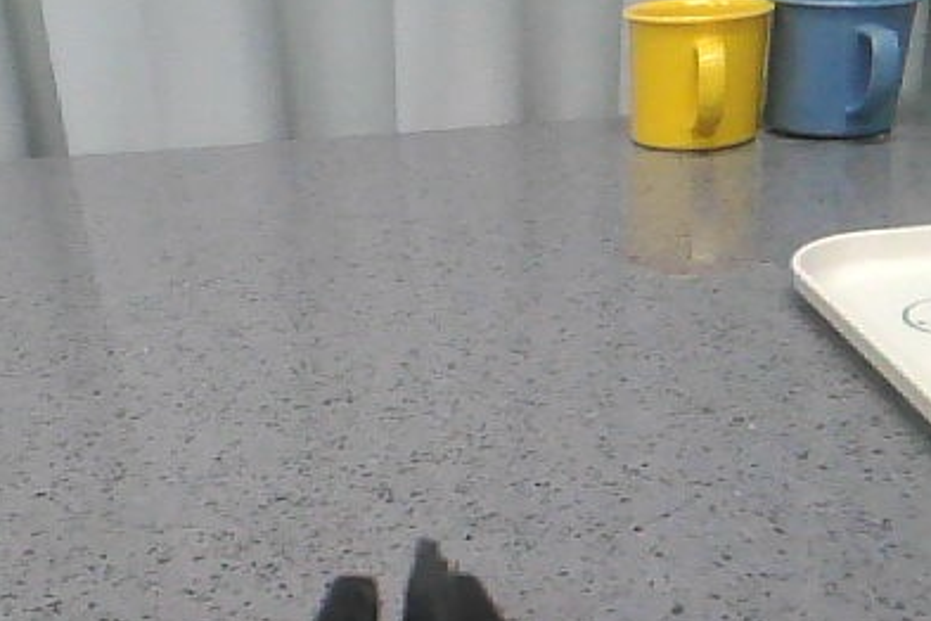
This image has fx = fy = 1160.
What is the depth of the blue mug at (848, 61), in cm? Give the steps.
Actual span: about 6.6 cm
Edges: (771, 56), (903, 65)
Span in the image = sqrt((903 - 771)^2 + (65 - 56)^2) = 132 px
Distance = focal length * actual span / span in the image = 1160 * 6.6 / 132 = 58.0 cm
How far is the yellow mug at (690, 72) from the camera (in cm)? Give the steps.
Actual span: about 6.5 cm
Edges: (633, 72), (763, 72)
Span in the image = 763 - 633 = 130 px
Distance = focal length * actual span / span in the image = 1160 * 6.5 / 130 = 58.0 cm
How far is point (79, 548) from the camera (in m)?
0.29
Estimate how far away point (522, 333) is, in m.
0.40
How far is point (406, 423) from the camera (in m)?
0.34
